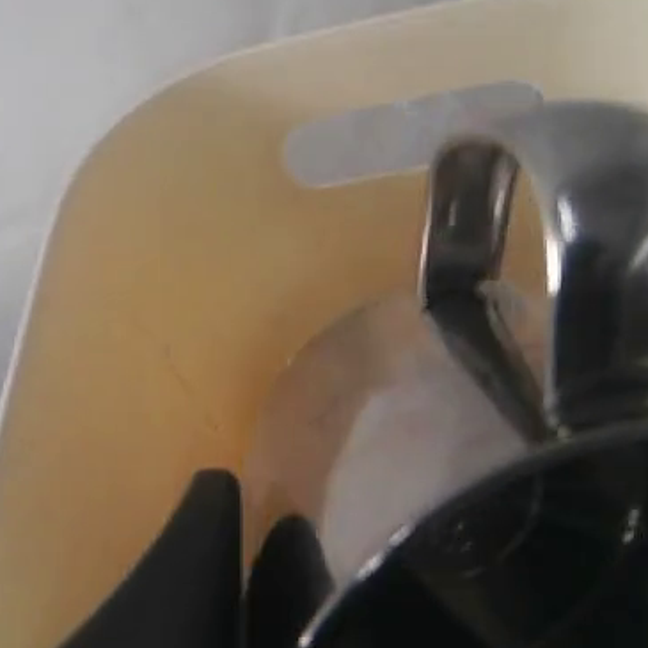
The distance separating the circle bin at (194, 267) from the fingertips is 6 in.
